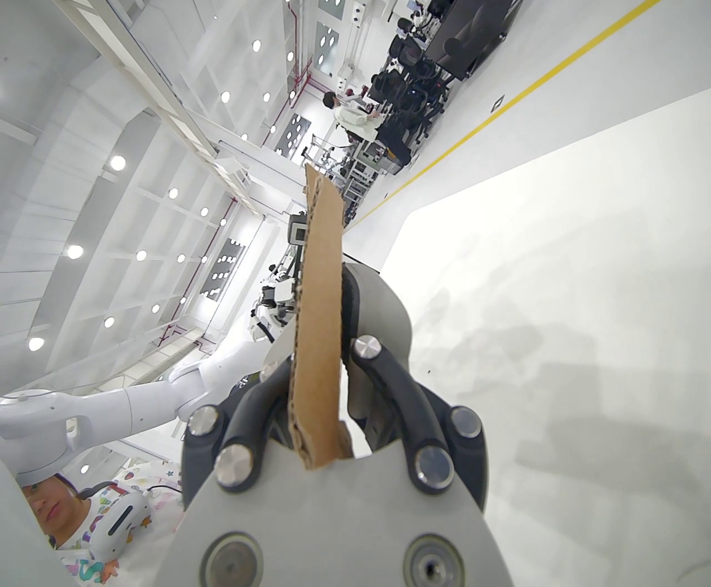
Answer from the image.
> Now determine: the spot at pixel (567, 477) or the spot at pixel (160, 302), which is farther from the camera?
spot at pixel (160, 302)
> please estimate depth for the spot at pixel (101, 263)
Give it in m.
4.20
> Need to know how much deeper the spot at pixel (299, 29) is than the spot at pixel (69, 319). Give it in m.
1.29
> So how far is the spot at pixel (299, 29) from the spot at pixel (567, 477) in m?
7.60
> From the camera, how far is the spot at pixel (287, 132) in m?
6.43
> Give me the depth of the spot at pixel (351, 334). Give it in m.
0.09
> how far away is the spot at pixel (101, 263) from the spot at pixel (351, 334)
Give it in m.
5.86
